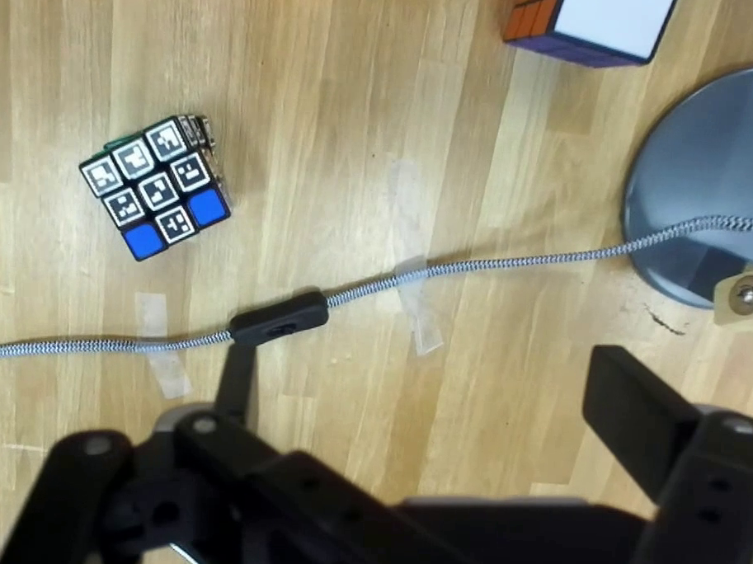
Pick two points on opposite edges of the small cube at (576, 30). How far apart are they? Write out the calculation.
True size ≈ 7.5 cm
Edge pixels: (505, 30), (663, 30)
Size in pixels = 663 − 505 = 158 px
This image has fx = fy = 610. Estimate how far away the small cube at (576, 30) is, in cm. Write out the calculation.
Depth = focal length × true size / size in pixels = 610 × 7.5 / 158 = 29.0 cm
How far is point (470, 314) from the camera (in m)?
0.382
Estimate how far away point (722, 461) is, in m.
0.097
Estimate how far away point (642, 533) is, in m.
0.085
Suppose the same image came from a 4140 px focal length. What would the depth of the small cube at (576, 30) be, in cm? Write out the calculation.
Depth = focal length × true size / size in pixels = 4140 × 7.5 / 158 = 196.5 cm
